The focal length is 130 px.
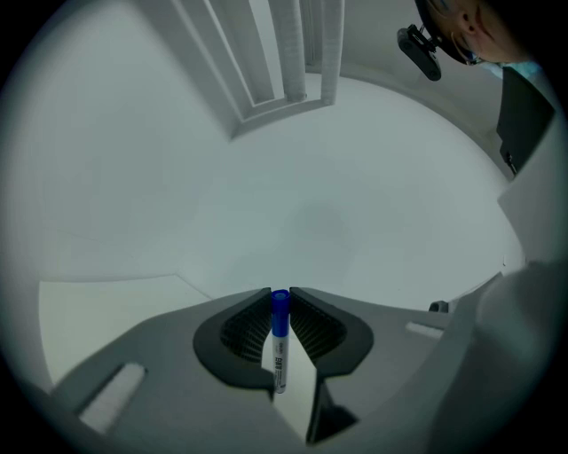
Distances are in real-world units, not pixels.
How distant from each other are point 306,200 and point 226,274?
47.2 cm

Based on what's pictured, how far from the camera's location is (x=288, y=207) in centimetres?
55.9

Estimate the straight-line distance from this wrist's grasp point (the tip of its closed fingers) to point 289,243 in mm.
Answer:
421

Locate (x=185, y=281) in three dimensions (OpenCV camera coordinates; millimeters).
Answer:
(-500, 285, 567)

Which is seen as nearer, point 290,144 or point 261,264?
point 261,264

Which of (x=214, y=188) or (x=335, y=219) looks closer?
(x=335, y=219)

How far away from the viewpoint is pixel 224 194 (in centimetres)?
62.1

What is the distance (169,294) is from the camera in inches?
16.38

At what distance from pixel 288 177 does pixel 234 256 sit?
0.425m

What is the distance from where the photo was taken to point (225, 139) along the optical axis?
2.145ft

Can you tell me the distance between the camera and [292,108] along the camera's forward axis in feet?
2.247

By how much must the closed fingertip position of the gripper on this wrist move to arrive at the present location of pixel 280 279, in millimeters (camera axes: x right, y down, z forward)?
(-23, 160, 399)

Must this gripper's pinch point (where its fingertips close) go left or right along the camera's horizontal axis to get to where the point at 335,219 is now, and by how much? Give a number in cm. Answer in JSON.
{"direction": "right", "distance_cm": 20.2}

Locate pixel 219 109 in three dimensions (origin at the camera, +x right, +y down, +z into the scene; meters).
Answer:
(-0.330, -0.600, 0.519)

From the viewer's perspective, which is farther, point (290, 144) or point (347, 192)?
point (290, 144)

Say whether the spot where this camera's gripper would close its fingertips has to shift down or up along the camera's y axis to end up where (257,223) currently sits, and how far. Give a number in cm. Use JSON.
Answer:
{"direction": "up", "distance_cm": 6.6}

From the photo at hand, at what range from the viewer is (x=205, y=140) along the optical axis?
532mm

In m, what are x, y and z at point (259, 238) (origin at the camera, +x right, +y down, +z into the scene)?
(-0.102, 0.054, 0.552)

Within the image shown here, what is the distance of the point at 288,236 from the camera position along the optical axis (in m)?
0.536

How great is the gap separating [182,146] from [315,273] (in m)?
0.757

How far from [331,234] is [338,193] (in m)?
0.179

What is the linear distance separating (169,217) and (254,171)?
44.9cm

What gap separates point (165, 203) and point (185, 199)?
0.346ft

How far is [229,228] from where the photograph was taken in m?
0.582

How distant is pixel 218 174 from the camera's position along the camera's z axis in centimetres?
65.4
